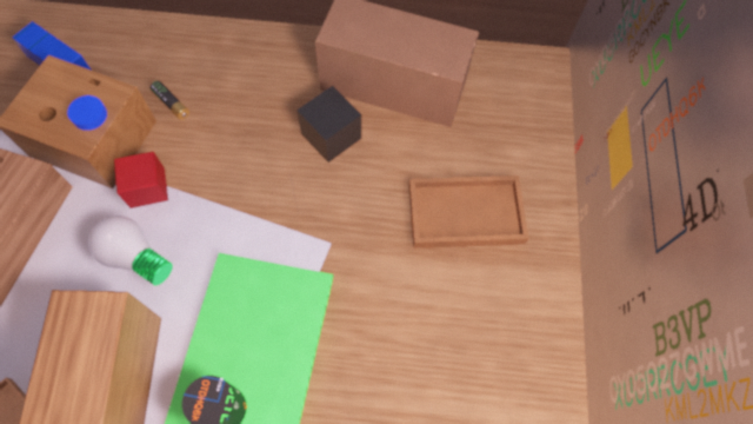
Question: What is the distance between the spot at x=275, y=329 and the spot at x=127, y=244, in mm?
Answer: 151

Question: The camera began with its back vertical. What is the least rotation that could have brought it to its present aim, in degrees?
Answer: 66

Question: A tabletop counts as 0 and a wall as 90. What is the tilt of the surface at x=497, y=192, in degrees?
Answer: 0

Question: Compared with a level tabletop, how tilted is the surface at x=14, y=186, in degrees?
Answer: 0

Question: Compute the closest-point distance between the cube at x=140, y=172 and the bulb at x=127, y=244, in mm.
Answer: 19

